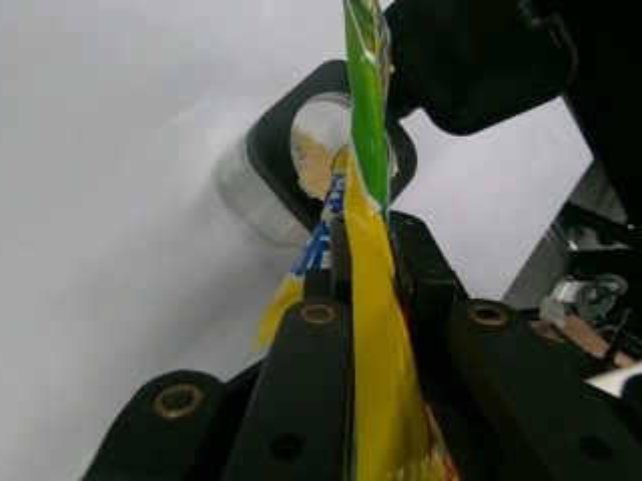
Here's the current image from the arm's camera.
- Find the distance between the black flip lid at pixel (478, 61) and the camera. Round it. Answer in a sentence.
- The camera is 19 centimeters from the black flip lid at pixel (478, 61).
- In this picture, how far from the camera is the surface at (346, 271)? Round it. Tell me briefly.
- Maybe 9 centimeters.
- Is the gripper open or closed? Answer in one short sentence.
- The gripper is closed on a packet.
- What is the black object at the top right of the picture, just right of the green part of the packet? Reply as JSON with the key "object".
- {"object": "open flip lid"}
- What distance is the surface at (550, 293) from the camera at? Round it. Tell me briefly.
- Roughly 148 centimeters.
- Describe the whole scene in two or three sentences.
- A black gripper holds a yellow and green plastic packet over a clear container with a black top, which has some tan grainy material inside. The container sits on a white surface. Cables and other clutter can be seen off to the right.
